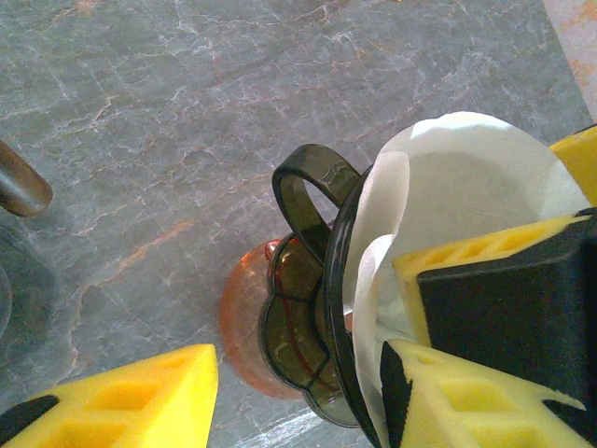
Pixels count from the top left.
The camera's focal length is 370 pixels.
- What's the distance from my viewpoint to the white coffee filter seen at column 465, row 187?
- approximately 127 mm
- Of point column 235, row 235 and the dark smoked dripper seen at column 303, row 327, which has the smaller depth?
- the dark smoked dripper seen at column 303, row 327
- Which one is less deep in the scene, point column 136, row 167 or point column 447, row 44?
- point column 136, row 167
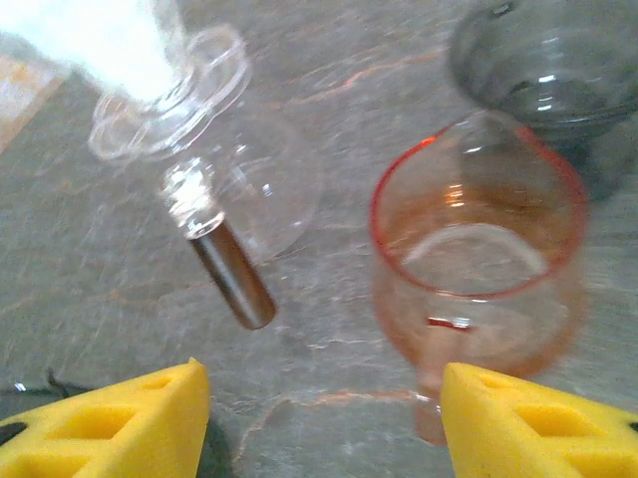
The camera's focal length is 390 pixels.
- What's the distance from my viewpoint to the filter seen at column 110, row 35?
- approximately 154 mm
- Of point column 46, row 26 and the steel handle seen at column 231, row 274, which has the smaller depth?
- point column 46, row 26
- Which one is less deep in the scene, point column 99, row 401 or point column 209, row 70?
- point column 99, row 401
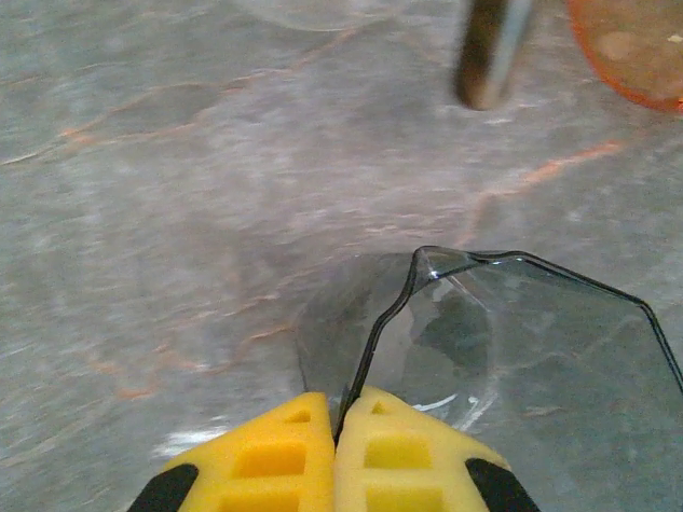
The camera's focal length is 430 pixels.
- What's the distance from my viewpoint to point column 287, row 80?
- approximately 175 mm
- Which one is less deep in the scene, point column 529, row 275 or point column 301, row 221?
- point column 301, row 221
